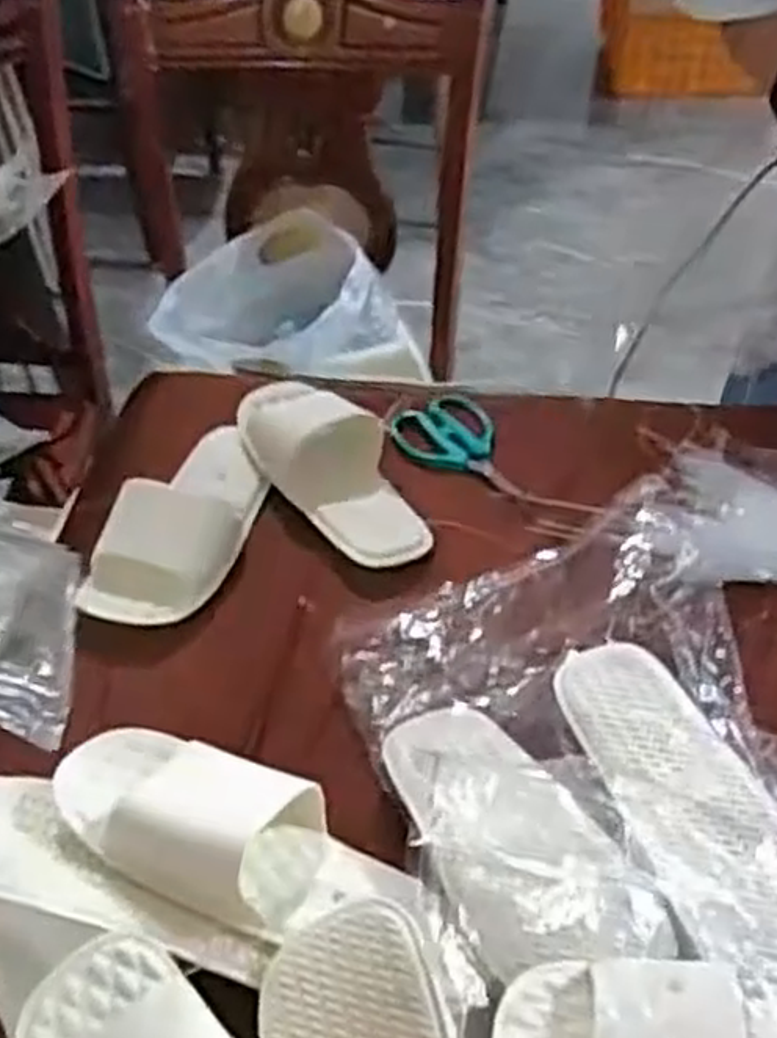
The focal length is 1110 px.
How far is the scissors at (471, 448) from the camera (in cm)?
94.2
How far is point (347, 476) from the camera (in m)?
0.906
